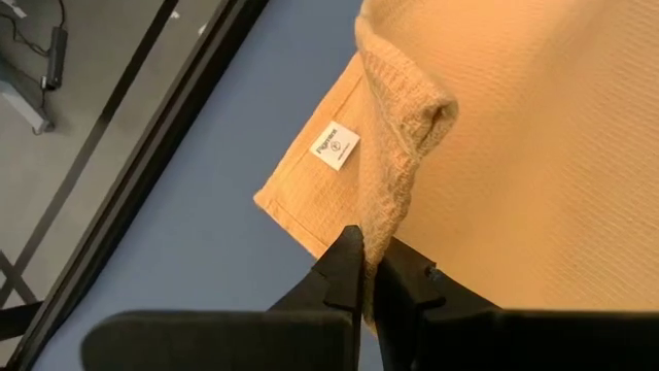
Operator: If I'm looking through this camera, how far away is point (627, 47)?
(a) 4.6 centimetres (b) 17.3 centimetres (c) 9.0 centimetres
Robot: (b)
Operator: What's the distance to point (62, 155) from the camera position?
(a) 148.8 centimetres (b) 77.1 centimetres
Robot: (a)
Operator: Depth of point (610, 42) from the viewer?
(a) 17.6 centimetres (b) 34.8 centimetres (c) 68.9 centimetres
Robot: (a)
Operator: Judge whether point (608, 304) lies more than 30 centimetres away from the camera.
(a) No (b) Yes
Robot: (a)
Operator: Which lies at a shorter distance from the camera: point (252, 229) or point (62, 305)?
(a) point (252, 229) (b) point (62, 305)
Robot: (a)
